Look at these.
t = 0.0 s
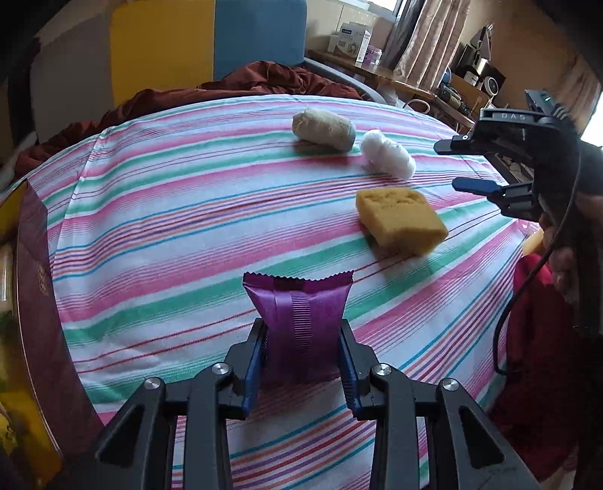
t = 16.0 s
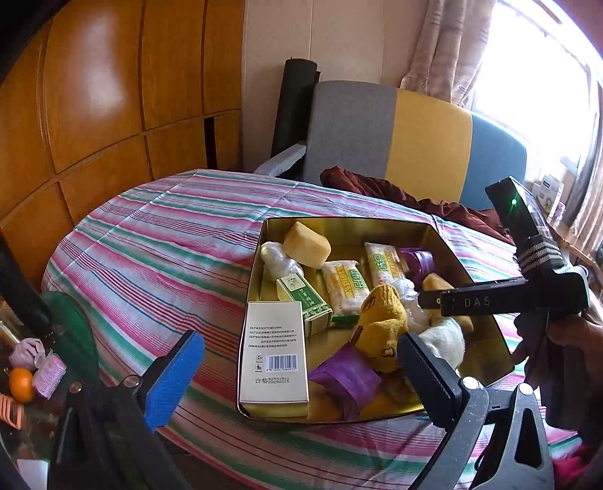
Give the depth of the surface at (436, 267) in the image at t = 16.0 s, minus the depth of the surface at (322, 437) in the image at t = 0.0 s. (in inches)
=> 8.7
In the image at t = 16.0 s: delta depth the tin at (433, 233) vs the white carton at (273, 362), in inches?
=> 6.6
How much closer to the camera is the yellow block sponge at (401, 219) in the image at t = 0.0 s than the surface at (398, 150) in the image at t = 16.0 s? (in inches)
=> 27.3
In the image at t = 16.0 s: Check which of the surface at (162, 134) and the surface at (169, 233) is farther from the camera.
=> surface at (162, 134)
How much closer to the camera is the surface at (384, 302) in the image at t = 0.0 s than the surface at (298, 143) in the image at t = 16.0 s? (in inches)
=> 33.6
